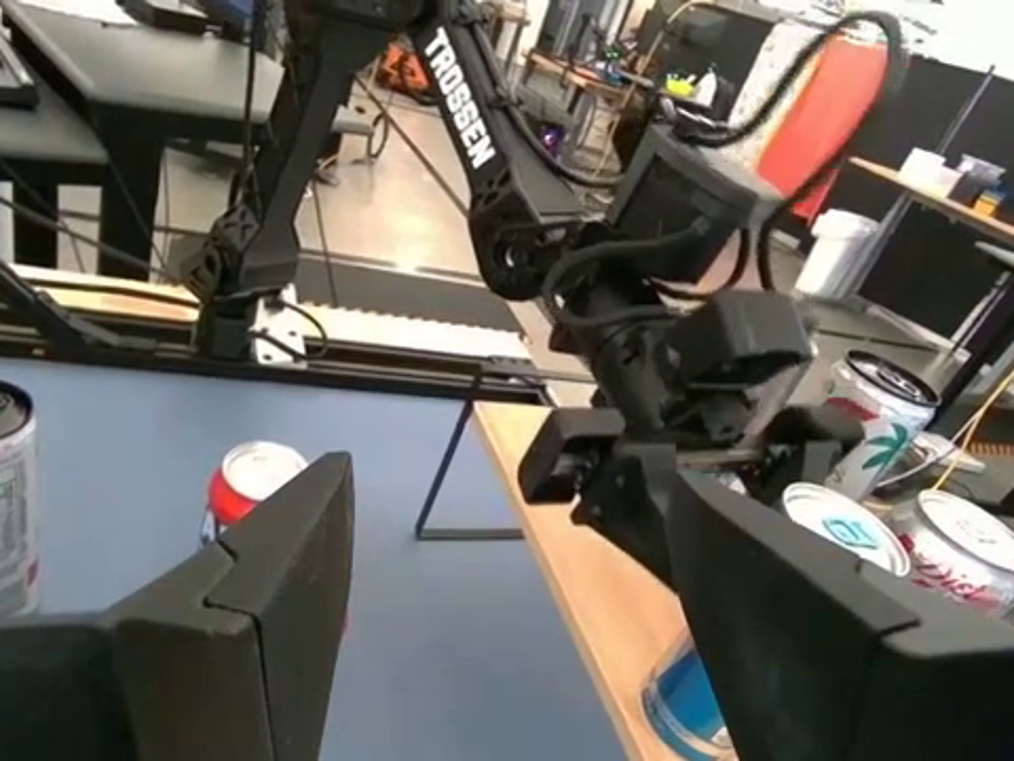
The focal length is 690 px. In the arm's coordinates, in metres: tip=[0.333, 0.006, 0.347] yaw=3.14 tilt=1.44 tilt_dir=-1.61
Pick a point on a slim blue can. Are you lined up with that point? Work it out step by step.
Slim blue can: pixel (679, 696)
Where the gripper would land if lowered vertically: below the image
Offset right in the image ≈ 0.146 m
Offset up in the image ≈ 0.127 m
Image right, in the arm's axes = (cos(yaw), sin(yaw)) = (cos(3.14), sin(3.14)) = (-1.000, 0.002)
Image up, in the arm's axes = (-sin(yaw), cos(yaw)) = (-0.002, -1.000)
Move = offset right * image right + offset up * image up = 0.146 * (-1.000, 0.002) + 0.127 * (-0.002, -1.000) = (-0.146, -0.127) m
Goal = tip + move = (0.333, 0.006) + (-0.146, -0.127) = (0.187, -0.121) m
Distance to move = sqrt((-0.146)^2 + (-0.127)^2) = 0.194 m
Lined up (within 0.02 m)? 0.194 >= 0.02, so no
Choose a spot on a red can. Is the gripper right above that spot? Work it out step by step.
Red can: pixel (260, 463)
Where the gripper would land if lowered vertically: below the image
Offset right in the image ≈ -0.084 m
Offset up in the image ≈ 0.271 m
Image right, in the arm's axes = (cos(yaw), sin(yaw)) = (cos(3.14), sin(3.14)) = (-1.000, 0.002)
Image up, in the arm's axes = (-sin(yaw), cos(yaw)) = (-0.002, -1.000)
Move = offset right * image right + offset up * image up = -0.084 * (-1.000, 0.002) + 0.271 * (-0.002, -1.000) = (0.083, -0.271) m
Goal = tip + move = (0.333, 0.006) + (0.083, -0.271) = (0.416, -0.265) m
Distance to move = sqrt(0.083^2 + (-0.271)^2) = 0.283 m
Lined up (within 0.02 m)? 0.283 >= 0.02, so no
